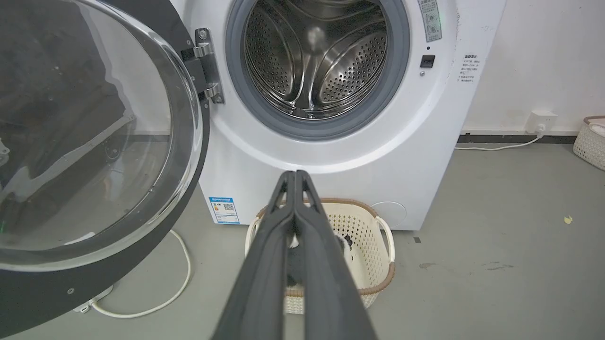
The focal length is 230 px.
Looking through the camera, the surface at (440, 166) is about 52 cm away.
Looking through the camera, the surface at (435, 47) is about 40 cm away.
Looking through the camera, the surface at (111, 243) is about 26 cm away.
Looking through the camera, the surface at (215, 210) is about 66 cm away.
Looking through the camera, the surface at (367, 205) is about 57 cm away.
